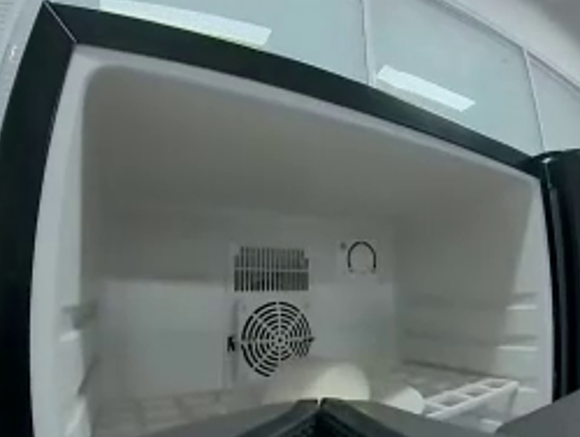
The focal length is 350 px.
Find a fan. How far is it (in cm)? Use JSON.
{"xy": [277, 333], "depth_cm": 34.6}
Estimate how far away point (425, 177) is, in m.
0.27
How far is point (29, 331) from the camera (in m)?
0.10
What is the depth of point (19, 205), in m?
0.10
